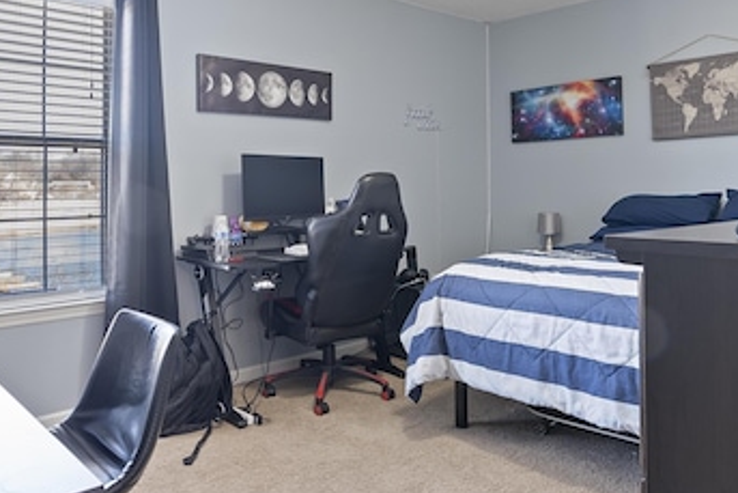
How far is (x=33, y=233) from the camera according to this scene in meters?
3.11

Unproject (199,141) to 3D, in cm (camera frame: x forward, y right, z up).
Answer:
(352, -97, 62)

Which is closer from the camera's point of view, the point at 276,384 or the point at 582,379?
the point at 582,379

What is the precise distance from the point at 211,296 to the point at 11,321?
93cm

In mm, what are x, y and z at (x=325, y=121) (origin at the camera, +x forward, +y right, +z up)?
(4067, -285, 848)

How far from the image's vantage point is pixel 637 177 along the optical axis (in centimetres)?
443

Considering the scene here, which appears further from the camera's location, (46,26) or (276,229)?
(276,229)

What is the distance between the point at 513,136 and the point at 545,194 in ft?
1.85

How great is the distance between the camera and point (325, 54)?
4.04 metres

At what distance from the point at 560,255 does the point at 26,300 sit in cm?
274

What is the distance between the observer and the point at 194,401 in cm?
311

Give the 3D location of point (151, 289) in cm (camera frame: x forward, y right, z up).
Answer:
(319, -109, -20)

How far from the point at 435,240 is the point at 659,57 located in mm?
2124

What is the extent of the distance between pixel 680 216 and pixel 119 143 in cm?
334

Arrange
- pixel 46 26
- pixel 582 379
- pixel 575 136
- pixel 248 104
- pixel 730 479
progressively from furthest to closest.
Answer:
pixel 575 136 → pixel 248 104 → pixel 46 26 → pixel 582 379 → pixel 730 479

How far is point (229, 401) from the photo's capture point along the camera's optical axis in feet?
10.5

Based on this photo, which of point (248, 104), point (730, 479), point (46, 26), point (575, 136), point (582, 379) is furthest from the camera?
point (575, 136)

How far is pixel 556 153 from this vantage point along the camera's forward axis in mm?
4845

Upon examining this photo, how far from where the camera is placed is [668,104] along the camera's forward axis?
420 centimetres

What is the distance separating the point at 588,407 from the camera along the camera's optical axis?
2363mm

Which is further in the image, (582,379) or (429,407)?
(429,407)

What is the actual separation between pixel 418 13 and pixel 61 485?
4371 mm

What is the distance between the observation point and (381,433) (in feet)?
9.77
